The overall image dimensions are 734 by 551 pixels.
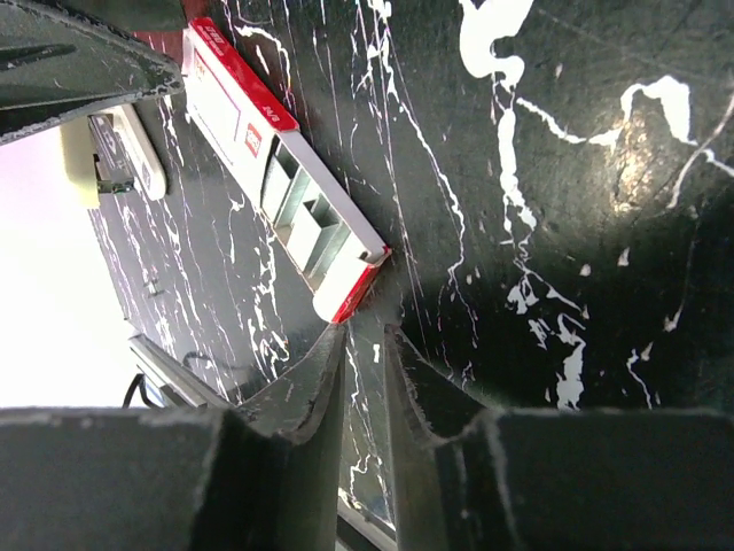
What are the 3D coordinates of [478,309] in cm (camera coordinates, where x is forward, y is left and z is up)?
(12.0, -2.9, -0.8)

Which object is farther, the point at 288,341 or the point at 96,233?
the point at 96,233

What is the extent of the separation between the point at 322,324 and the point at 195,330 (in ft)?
0.683

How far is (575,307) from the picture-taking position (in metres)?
0.098

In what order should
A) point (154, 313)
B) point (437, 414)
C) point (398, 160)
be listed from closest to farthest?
point (437, 414) < point (398, 160) < point (154, 313)

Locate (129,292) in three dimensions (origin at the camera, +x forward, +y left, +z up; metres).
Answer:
(0.555, 0.302, -0.015)

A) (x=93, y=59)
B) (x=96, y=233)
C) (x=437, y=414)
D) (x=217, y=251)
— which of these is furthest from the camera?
(x=96, y=233)

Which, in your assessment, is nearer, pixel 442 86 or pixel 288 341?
pixel 442 86

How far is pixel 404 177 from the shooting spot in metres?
0.126

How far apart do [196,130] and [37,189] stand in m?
0.522

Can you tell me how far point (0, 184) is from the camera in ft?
1.902

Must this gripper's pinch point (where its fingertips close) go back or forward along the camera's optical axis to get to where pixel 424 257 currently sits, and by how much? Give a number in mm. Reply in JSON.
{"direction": "back", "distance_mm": 20}

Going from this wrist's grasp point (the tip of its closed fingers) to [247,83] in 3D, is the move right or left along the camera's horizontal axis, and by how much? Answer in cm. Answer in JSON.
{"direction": "left", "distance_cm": 4.3}

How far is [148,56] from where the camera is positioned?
15.8cm

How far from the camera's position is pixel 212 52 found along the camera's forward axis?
165 millimetres

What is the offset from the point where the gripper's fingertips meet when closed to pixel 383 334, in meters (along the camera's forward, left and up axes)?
(0.009, -0.006, 0.000)

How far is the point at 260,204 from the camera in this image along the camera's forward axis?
175 millimetres

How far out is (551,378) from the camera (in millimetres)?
108

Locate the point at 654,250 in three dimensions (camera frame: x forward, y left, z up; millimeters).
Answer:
(82, -52, 5)

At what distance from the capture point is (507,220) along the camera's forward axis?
0.104 metres

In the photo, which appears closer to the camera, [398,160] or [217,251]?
[398,160]

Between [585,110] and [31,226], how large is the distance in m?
0.726

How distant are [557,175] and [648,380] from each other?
46mm

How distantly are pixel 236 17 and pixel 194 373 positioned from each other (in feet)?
1.067

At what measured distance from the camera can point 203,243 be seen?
277 millimetres

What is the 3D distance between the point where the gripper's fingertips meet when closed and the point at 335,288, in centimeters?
2.0

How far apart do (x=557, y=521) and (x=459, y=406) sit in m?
0.052
